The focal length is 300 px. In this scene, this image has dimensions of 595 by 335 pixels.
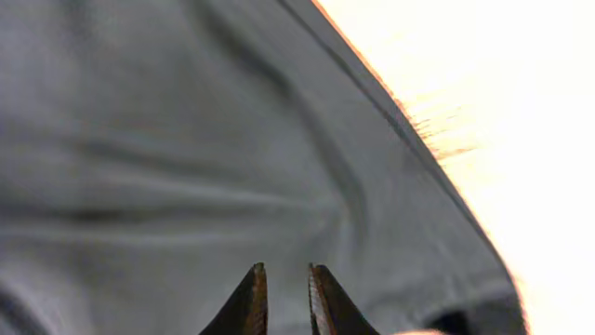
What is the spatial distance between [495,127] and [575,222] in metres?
0.052

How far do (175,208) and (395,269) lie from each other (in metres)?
0.129

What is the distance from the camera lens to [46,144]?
0.188m

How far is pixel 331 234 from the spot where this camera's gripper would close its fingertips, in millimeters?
63

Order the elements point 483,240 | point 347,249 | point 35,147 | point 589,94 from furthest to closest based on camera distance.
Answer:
point 35,147
point 347,249
point 483,240
point 589,94

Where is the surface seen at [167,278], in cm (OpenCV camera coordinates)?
(-9.0, 7.9, 21.2)

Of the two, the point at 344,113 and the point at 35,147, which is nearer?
the point at 344,113

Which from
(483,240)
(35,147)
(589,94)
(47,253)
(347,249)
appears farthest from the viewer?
(47,253)

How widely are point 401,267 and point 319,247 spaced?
0.042 m

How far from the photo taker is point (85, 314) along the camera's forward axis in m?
0.272

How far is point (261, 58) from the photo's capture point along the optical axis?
0.126m

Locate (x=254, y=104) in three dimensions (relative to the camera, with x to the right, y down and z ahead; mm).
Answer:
(-18, -28, 136)

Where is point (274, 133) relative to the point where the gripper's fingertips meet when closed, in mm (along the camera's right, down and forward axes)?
(-9, -50, 45)

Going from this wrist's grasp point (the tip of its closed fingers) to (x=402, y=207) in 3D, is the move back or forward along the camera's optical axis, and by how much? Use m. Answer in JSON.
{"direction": "forward", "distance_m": 0.043}

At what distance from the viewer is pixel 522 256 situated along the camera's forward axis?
0.431 ft

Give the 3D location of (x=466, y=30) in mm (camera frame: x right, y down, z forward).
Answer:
(59, -47, 102)

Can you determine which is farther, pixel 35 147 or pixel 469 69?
pixel 35 147

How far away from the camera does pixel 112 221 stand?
202mm

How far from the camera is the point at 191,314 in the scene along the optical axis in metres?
0.223

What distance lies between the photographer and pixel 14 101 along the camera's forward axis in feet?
0.590

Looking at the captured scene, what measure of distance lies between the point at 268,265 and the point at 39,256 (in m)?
0.213

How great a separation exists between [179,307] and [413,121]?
0.684ft

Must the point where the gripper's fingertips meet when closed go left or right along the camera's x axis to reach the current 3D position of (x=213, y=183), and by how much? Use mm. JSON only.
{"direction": "left", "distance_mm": 44}

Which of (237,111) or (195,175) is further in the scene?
(195,175)

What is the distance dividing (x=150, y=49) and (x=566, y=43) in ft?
0.529

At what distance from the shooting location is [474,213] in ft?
0.423

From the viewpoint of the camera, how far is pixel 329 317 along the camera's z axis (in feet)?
0.201
